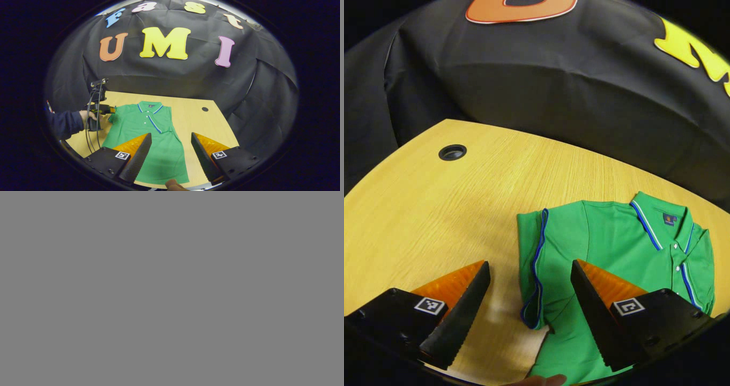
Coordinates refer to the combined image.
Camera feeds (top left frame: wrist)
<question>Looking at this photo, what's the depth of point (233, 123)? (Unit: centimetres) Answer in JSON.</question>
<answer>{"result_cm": 78.3}</answer>
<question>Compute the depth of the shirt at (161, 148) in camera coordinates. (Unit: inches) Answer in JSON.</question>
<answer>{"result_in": 12.7}</answer>
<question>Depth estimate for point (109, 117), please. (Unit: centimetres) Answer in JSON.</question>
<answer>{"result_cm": 41.7}</answer>
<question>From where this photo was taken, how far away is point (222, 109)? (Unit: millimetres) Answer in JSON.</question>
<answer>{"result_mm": 807}</answer>
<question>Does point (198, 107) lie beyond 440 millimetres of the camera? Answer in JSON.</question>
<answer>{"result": true}</answer>
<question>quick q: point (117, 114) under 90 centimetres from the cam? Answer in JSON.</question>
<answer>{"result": true}</answer>
